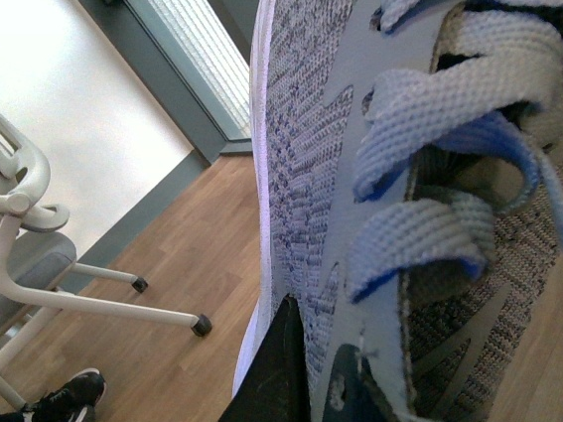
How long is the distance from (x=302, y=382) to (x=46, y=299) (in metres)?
0.779

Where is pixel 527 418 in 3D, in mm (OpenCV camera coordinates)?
(315, 266, 503)

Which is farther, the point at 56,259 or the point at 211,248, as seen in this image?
the point at 211,248

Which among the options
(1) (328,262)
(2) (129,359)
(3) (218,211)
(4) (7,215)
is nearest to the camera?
(1) (328,262)

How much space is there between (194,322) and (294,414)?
36.52 inches

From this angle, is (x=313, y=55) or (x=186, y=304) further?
(x=186, y=304)

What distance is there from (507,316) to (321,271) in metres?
0.041

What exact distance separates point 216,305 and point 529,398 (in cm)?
70.5

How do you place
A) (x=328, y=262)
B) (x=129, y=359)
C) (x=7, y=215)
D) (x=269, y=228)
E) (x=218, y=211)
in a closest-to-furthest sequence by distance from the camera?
(x=328, y=262) → (x=269, y=228) → (x=7, y=215) → (x=129, y=359) → (x=218, y=211)

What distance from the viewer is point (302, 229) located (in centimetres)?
8.6

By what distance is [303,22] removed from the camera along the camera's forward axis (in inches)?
3.67

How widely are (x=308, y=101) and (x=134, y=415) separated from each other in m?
0.960

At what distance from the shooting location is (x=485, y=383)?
0.265ft

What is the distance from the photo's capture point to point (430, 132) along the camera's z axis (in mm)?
60

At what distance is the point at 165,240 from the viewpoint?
1.532m

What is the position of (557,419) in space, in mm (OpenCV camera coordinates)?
(339, 257, 484)

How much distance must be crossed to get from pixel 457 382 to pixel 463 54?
0.200 feet

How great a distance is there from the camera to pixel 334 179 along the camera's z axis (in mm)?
76

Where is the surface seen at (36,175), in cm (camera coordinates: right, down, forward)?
(-46.1, -6.7, 72.8)

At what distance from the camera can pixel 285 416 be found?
0.196ft

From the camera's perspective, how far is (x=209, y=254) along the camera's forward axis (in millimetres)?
1266

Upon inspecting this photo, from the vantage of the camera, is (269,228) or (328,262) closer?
(328,262)

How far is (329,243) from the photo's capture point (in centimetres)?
7.5
